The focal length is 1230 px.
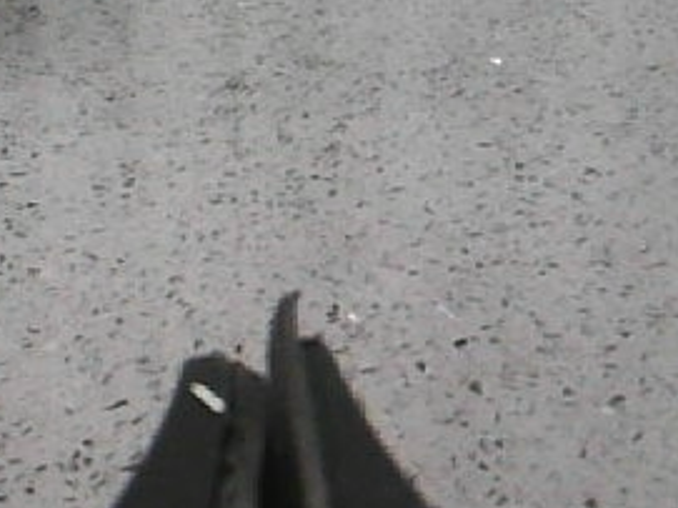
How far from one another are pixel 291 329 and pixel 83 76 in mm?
201

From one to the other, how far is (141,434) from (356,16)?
6.41 inches

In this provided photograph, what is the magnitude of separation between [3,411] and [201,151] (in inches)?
3.44

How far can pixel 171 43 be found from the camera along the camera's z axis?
0.317 meters

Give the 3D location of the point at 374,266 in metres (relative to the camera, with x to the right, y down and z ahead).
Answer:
(0.007, 0.002, 0.245)

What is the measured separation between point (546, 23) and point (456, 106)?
5.3 cm

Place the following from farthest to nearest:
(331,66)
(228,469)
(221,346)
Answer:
(331,66) > (221,346) > (228,469)

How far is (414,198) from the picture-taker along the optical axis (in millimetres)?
264

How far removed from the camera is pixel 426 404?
215 millimetres

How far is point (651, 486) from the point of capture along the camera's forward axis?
204 millimetres

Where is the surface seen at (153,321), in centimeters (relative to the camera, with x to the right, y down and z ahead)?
(-3.4, 1.3, 22.9)

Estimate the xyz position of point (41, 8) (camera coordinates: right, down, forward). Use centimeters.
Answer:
(-8.3, -6.8, 33.2)

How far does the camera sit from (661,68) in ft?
1.030

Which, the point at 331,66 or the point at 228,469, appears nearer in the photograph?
the point at 228,469

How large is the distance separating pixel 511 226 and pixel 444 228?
0.046 ft

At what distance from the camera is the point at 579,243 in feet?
0.832

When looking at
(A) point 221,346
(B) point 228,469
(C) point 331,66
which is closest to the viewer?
(B) point 228,469

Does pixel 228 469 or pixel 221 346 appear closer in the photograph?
pixel 228 469

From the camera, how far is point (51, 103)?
29.0 cm

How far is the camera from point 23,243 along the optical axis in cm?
24.6

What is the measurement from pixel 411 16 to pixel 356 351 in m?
0.138

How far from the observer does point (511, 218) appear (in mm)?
260
